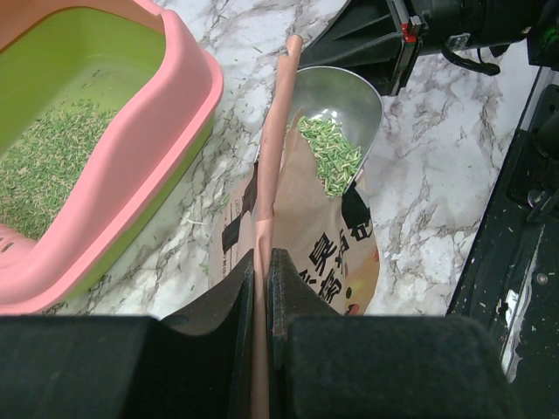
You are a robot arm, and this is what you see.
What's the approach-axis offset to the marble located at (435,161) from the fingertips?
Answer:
about 25.3 centimetres
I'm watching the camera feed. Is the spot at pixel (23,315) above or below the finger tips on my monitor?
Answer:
below
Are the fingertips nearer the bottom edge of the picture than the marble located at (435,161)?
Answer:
yes
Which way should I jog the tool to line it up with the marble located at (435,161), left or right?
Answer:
right
